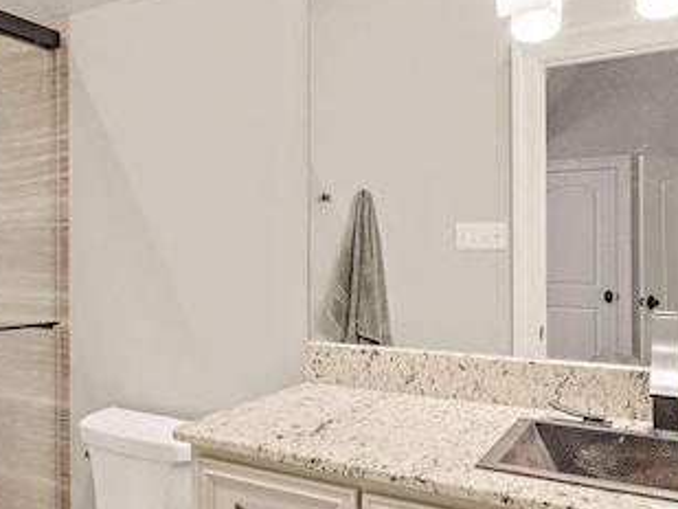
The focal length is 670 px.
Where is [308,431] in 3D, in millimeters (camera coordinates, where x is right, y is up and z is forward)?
(-63, -337, 1270)

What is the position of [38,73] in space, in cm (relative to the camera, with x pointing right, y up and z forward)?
(-101, 61, 213)

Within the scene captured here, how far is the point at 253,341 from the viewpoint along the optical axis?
73.0 inches

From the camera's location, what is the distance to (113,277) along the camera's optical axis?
2078mm

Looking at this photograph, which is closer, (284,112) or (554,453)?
(554,453)

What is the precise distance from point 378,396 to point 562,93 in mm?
783

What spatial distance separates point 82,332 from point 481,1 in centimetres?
153

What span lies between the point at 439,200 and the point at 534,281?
0.91ft

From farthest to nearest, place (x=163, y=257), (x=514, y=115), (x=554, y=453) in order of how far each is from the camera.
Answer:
(x=163, y=257) > (x=514, y=115) > (x=554, y=453)

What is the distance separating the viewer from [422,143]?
5.50 ft

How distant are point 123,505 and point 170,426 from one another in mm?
250

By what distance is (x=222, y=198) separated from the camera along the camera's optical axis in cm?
190

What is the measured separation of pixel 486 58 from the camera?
1.63 metres

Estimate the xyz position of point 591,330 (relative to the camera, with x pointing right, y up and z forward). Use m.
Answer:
(0.52, -0.16, 1.54)

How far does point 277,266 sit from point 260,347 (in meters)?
0.23

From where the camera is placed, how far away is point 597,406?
58.2 inches

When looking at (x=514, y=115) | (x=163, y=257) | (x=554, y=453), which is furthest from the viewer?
(x=163, y=257)

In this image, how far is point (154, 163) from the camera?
6.59 feet

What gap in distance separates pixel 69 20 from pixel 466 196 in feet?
4.81

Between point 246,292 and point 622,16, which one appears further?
point 246,292

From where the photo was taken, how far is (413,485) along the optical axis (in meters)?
1.05

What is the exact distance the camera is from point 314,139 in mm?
1781

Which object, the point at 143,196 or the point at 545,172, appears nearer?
the point at 545,172
